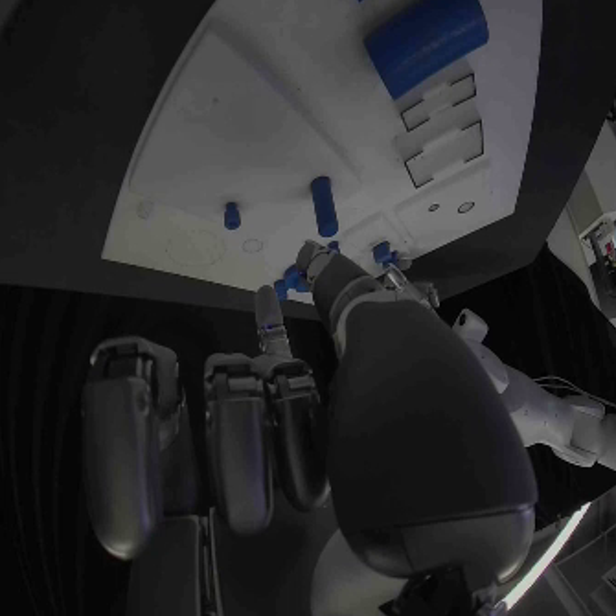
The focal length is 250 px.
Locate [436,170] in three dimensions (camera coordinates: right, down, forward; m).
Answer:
(0.111, -0.100, 0.188)

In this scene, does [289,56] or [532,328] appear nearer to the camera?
[289,56]

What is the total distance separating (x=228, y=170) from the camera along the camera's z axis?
0.540ft

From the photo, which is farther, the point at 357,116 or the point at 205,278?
the point at 205,278

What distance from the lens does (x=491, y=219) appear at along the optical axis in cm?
31.7

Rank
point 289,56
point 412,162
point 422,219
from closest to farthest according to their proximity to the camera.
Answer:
point 289,56, point 412,162, point 422,219

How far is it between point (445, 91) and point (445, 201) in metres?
0.146

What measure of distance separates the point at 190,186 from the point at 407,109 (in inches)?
6.29

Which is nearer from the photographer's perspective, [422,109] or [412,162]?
[422,109]

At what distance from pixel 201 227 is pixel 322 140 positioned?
13.5 cm

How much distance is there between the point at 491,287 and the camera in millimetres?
1331

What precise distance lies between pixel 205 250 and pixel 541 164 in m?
0.419

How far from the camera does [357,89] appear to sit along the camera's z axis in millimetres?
140

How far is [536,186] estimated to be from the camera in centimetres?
24.6

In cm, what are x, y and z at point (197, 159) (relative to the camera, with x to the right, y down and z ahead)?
(-7.5, -8.0, 14.9)

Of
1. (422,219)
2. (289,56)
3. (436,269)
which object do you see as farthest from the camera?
(436,269)

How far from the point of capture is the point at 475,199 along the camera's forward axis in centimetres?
25.8

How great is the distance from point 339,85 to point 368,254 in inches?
9.22

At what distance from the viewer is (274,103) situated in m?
0.129

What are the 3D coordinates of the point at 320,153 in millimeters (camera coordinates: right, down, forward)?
(8, -91, 169)

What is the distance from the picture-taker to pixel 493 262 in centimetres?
51.7

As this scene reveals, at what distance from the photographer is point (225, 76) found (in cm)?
10.7

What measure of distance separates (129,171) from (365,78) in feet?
0.573
